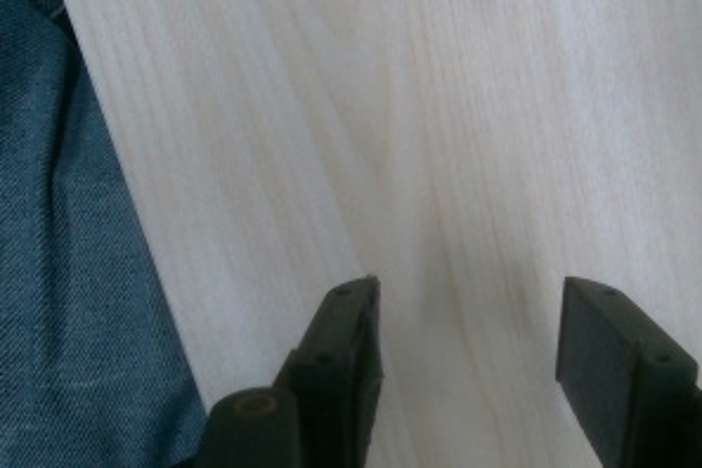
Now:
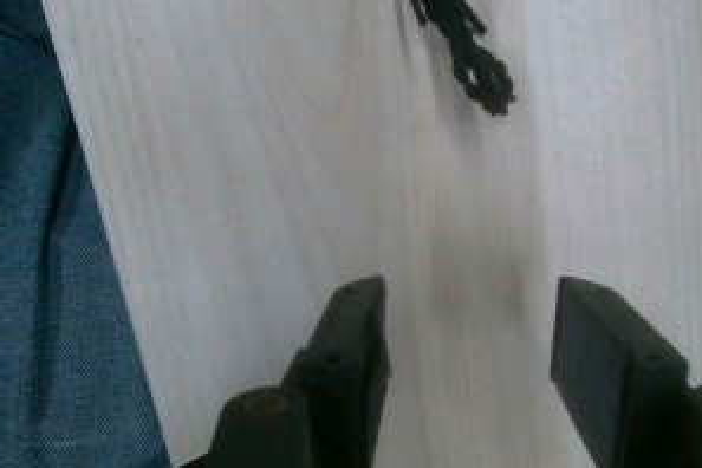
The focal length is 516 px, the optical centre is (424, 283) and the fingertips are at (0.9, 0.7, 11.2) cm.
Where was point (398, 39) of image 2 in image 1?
out of view
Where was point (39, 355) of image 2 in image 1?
[50, 293]
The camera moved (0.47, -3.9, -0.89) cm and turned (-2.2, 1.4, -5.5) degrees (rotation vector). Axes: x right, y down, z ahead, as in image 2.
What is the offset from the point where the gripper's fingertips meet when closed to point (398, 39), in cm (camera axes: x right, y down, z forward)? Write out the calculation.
Match in image 1: out of view, so can't triangulate
Depth by eye ≈ 11.7 cm
Right of the camera = (x - centre x) * depth / focal length = (398 - 424) * 11.7 / 516 = -0.6 cm
Down from the camera = (y - centre y) * depth / focal length = (39 - 283) * 11.7 / 516 = -5.5 cm
From the fingertips = (right, down, depth) - fingertips = (-0.6, -5.5, 11.7) - (0.9, 0.7, 11.2) = (-1.5, -6.2, 0.5) cm
Would closing now pinch that exact spot? no
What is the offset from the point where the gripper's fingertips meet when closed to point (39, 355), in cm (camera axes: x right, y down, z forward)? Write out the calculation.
Match in image 1: (50, 293)
Lens distortion: small
With the camera's turn undone = (50, 293) rotated by (2.2, -1.4, 5.5) degrees = (32, 236)
Disparity in y = 236 - 355 = -119 px
Pixels from centre = 236 - 283 = -47 px
Depth = (focal length * move down - pixels from centre * move ahead) / disparity = (516 * (-3.9) - (-47) * (-0.89)) / (-119) = (-2012.4 - 41.83) / (-119) = -2054.23 / (-119) = 17.3 cm
Right of the camera ≈ -13.1 cm
Down from the camera ≈ 2.5 cm
From the fingertips = (right, down, depth) - fingertips = (-13.1, 2.5, 17.3) - (0.9, 0.7, 11.2) = (-14.0, 1.8, 6.1) cm
Would closing now pinch that exact spot? no
